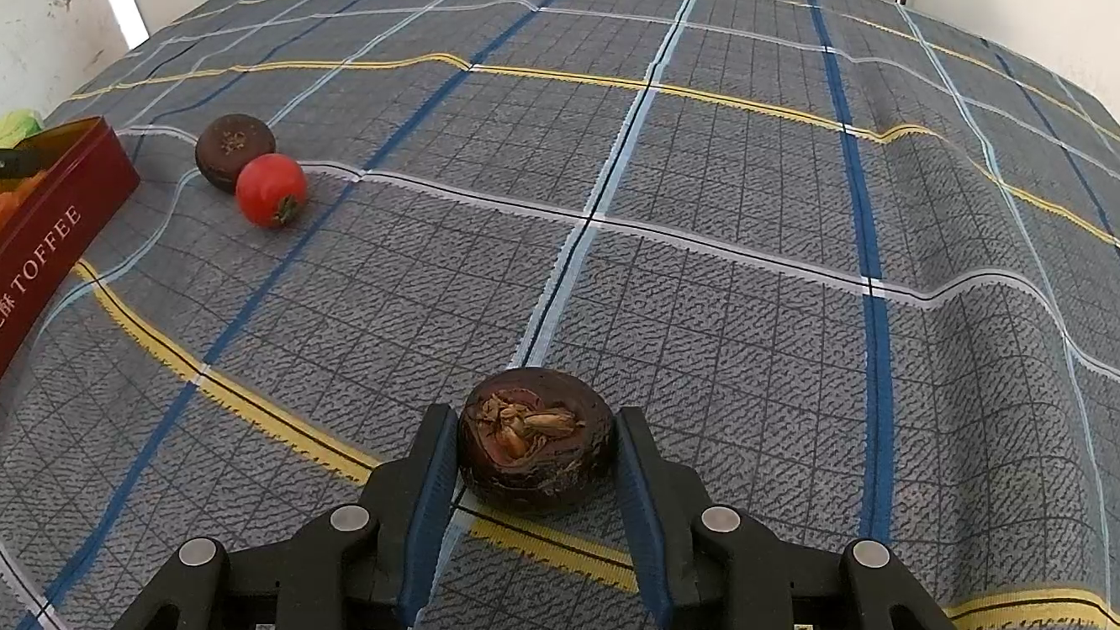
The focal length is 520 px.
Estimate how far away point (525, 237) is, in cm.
18.2
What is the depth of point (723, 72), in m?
0.259
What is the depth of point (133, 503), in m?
0.119
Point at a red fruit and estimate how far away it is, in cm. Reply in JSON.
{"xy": [270, 190], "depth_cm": 18.6}
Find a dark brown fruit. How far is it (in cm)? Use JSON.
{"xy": [539, 449], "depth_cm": 11.0}
